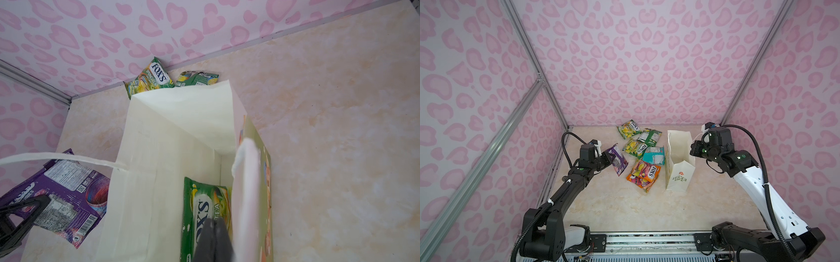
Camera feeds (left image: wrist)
How much farther into the scene does the spot at (291, 253) lie than the spot at (119, 213)? Report lengths in centimetres. Answer: 13.8 centimetres.
Quick one: depth of the spot at (284, 2)? Report lengths in centimetres. Answer: It's about 41.3 centimetres away.
How much further from the lens than the spot at (136, 31) is the spot at (96, 133)? Report lengths in centimetres. Answer: That's about 10.6 centimetres.
Tell me the distance from the viewpoint to the spot at (20, 3). Report lengths in centimetres. Answer: Roughly 42.6 centimetres from the viewpoint.
Camera-to-spot at (192, 253) range? Report lengths in centimetres. Answer: Maybe 22.4 centimetres.
Based on this photo, what's the distance between the spot at (192, 253) and the spot at (20, 3)? Report lengths in centimetres. Answer: About 66.6 centimetres apart.
How far is the spot at (136, 31) away from the spot at (291, 253)? Report lengths in centimetres. Answer: Just about 62.3 centimetres.
